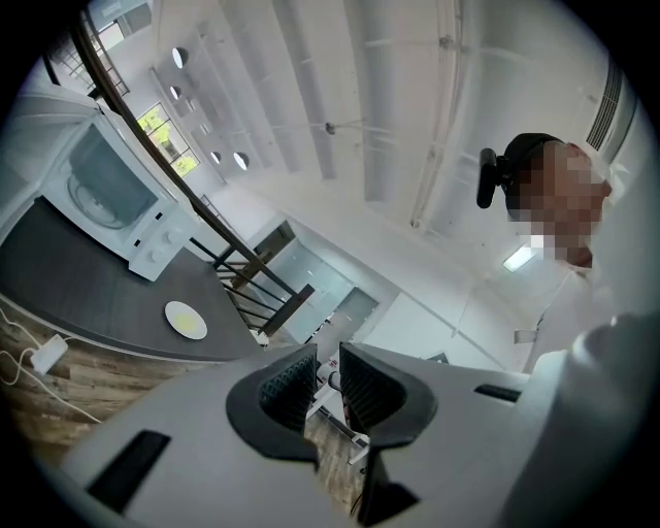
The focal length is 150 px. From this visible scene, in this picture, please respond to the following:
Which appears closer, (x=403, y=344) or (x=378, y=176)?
(x=403, y=344)

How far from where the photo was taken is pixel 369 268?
2757mm

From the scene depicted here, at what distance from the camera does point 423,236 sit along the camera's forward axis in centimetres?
273.7

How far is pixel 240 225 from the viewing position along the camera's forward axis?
4.099 meters

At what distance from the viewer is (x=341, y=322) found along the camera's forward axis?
4.084m

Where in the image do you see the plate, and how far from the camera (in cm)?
(187,320), 38.9 cm

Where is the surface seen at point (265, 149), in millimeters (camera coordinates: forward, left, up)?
(4013, 1975, 3691)

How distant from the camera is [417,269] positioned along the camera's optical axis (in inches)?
97.78

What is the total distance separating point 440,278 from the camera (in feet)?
7.586

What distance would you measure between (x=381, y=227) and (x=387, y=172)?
1.055 m

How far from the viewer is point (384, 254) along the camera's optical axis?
2745mm

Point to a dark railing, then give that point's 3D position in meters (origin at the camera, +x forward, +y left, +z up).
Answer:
[248,268], at (3.222, 1.778, -0.041)

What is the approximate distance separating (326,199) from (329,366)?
12.113 feet

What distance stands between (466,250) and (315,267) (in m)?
3.851

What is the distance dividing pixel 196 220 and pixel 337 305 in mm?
4164

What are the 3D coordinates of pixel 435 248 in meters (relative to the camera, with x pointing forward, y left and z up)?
(2.572, -1.990, 0.350)

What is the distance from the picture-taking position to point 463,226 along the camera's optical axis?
2045mm

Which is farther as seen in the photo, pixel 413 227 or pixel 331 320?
pixel 331 320

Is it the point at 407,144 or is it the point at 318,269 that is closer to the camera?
the point at 407,144
